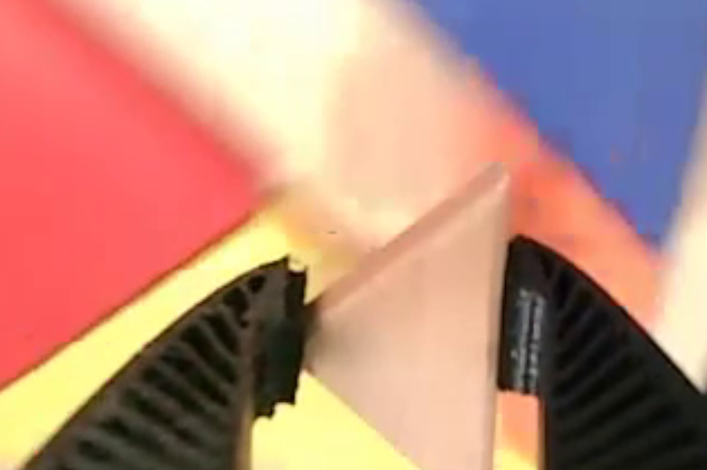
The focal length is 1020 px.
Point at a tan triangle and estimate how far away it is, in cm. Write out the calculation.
Pixel: (404, 347)
Endpoints: (319, 335), (496, 346)
Apparent size = sqrt((496 - 319)**2 + (346 - 335)**2) = 177 px
True size ~ 2.2 cm
Depth = focal length * true size / apparent size = 1020 * 2.2 / 177 = 12.7 cm
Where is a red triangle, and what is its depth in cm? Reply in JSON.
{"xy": [28, 178], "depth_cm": 12.3}
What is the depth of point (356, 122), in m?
0.128
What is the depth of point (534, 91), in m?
0.126
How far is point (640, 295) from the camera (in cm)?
14.5
